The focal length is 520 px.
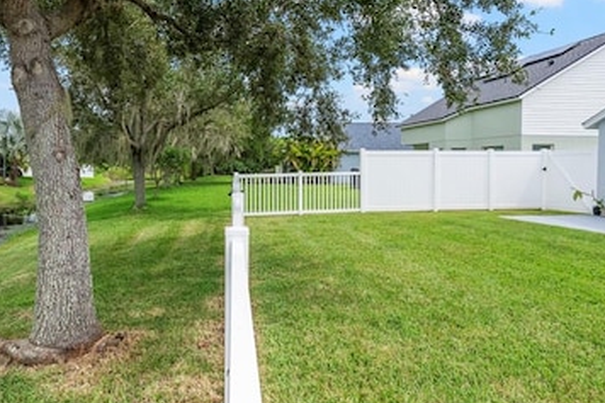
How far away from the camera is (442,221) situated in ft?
43.6

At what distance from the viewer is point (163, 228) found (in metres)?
13.3

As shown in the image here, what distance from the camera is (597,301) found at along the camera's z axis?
625cm

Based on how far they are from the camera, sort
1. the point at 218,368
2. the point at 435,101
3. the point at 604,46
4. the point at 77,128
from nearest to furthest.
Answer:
the point at 218,368, the point at 77,128, the point at 604,46, the point at 435,101

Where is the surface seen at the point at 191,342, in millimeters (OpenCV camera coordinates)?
(-1080, 1334, 4965)

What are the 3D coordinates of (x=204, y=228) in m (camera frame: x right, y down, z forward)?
(-2.52, 0.67, 13.03)

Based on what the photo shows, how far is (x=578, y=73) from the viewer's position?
20395 millimetres

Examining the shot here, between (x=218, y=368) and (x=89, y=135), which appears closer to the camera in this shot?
(x=218, y=368)

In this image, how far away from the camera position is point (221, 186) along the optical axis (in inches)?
1358

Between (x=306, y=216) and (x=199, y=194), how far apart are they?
12622 millimetres

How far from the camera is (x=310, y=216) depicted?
1464 cm

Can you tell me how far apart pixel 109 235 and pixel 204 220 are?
3009 mm

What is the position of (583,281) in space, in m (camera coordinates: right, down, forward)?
(3.48, 0.97, 7.13)

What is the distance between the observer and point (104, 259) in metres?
9.48

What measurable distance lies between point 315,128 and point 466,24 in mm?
4004

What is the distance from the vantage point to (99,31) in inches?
276

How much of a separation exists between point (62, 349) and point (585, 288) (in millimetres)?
5951

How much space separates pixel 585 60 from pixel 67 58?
731 inches

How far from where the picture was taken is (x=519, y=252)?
911cm

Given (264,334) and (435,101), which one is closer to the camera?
(264,334)

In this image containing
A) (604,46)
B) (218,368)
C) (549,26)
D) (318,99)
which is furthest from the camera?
(604,46)

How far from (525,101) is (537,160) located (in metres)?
4.08

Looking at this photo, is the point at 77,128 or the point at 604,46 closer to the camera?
the point at 77,128
